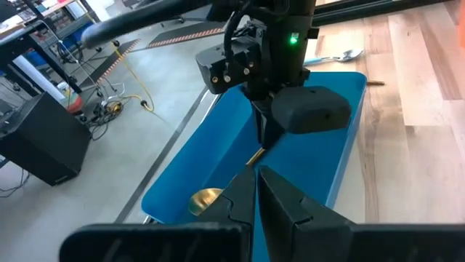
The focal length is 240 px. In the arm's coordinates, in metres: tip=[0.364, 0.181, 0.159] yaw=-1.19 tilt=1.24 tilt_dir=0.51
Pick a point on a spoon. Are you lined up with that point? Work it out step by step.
Spoon: pixel (349, 54)
Spot straight below the gripper: below the image
Offset right in the image ≈ 0.153 m
Offset up in the image ≈ 0.335 m
Image right, in the arm's axes = (cos(yaw), sin(yaw)) = (cos(-1.19), sin(-1.19)) = (0.372, -0.928)
Image up, in the arm's axes = (-sin(yaw), cos(yaw)) = (0.928, 0.372)
Move = offset right × image right + offset up × image up = 0.153 × (0.372, -0.928) + 0.335 × (0.928, 0.372) = (0.368, -0.017) m
Goal = tip + move = (0.364, 0.181) + (0.368, -0.017) = (0.732, 0.164) m
Distance to move = √(0.368² + (-0.017)²) = 0.368 m
Lined up (within 0.02 m)? 0.368 ≥ 0.02, so no
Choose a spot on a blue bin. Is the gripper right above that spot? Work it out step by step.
Blue bin: pixel (307, 157)
Spot straight below the gripper: below the image
Offset right in the image ≈ 0.031 m
Offset up in the image ≈ 0.142 m
Image right, in the arm's axes = (cos(yaw), sin(yaw)) = (cos(-1.19), sin(-1.19)) = (0.372, -0.928)
Image up, in the arm's axes = (-sin(yaw), cos(yaw)) = (0.928, 0.372)
Move = offset right × image right + offset up × image up = 0.031 × (0.372, -0.928) + 0.142 × (0.928, 0.372) = (0.143, 0.024) m
Goal = tip + move = (0.364, 0.181) + (0.143, 0.024) = (0.507, 0.205) m
Distance to move = √(0.143² + 0.024²) = 0.145 m
Lined up (within 0.02 m)? 0.145 ≥ 0.02, so no
